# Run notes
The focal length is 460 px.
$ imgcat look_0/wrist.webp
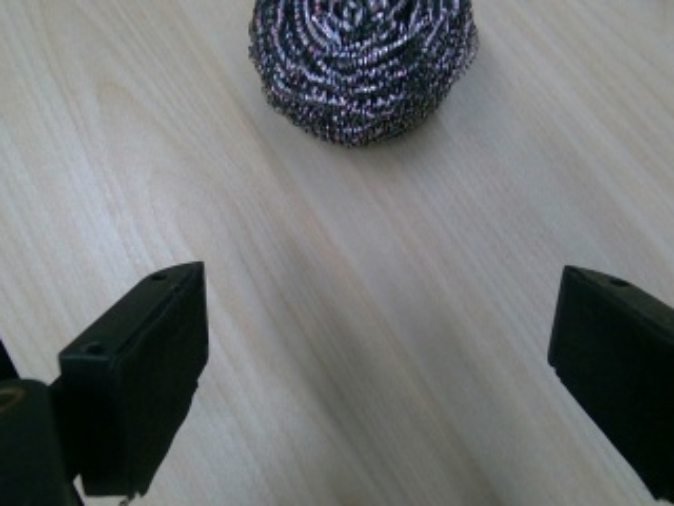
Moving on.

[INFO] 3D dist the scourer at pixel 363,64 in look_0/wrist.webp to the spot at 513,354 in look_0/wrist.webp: 3.7 in.
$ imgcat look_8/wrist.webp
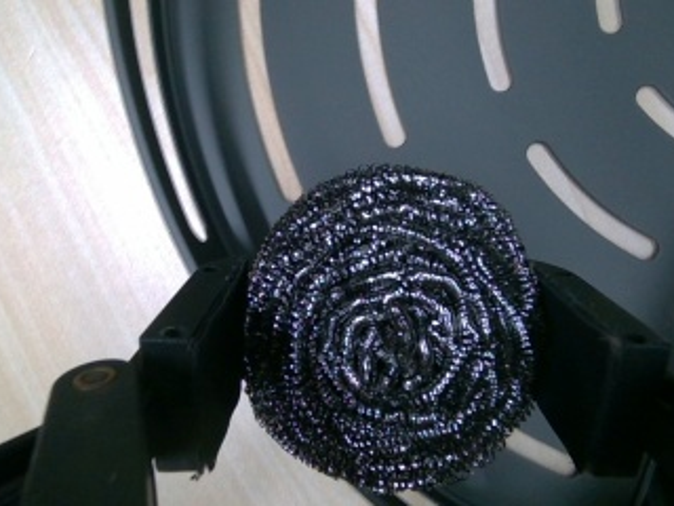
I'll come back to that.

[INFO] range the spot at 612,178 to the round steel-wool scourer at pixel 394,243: 5.0 in.
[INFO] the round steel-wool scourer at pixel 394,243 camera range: 2.7 in.
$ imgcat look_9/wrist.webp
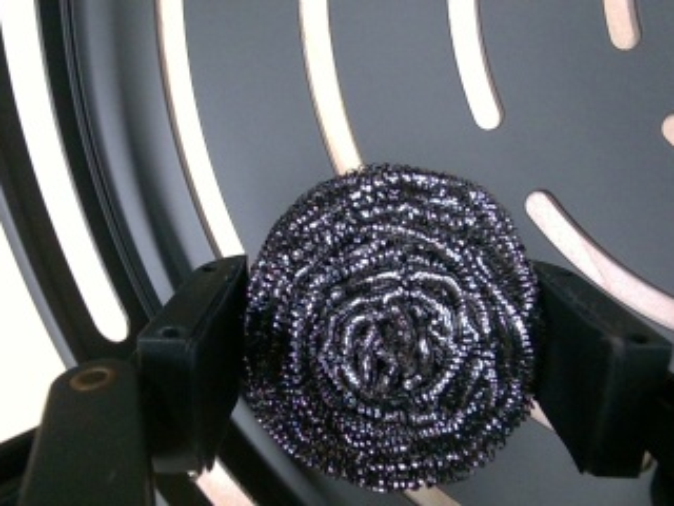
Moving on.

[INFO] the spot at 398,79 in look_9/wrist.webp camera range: 5.0 in.
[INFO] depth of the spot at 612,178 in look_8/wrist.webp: 6.2 in.
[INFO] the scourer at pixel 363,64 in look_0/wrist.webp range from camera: 4.5 in.
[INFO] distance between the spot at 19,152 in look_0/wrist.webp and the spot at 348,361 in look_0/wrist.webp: 5.1 in.
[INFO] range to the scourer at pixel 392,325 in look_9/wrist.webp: 2.5 in.
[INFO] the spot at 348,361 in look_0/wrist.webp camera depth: 5.5 in.
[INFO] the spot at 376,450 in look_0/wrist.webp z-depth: 5.3 in.
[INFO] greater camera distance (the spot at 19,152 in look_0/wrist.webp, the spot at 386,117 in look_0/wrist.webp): The spot at 19,152 in look_0/wrist.webp.
